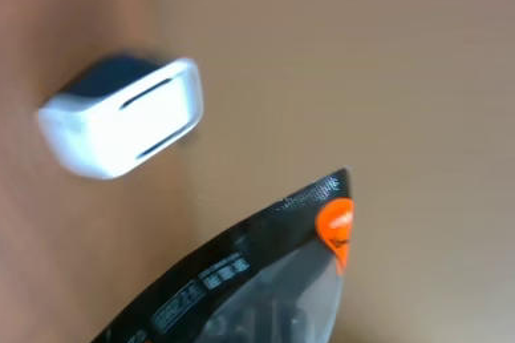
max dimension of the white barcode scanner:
0.163 m
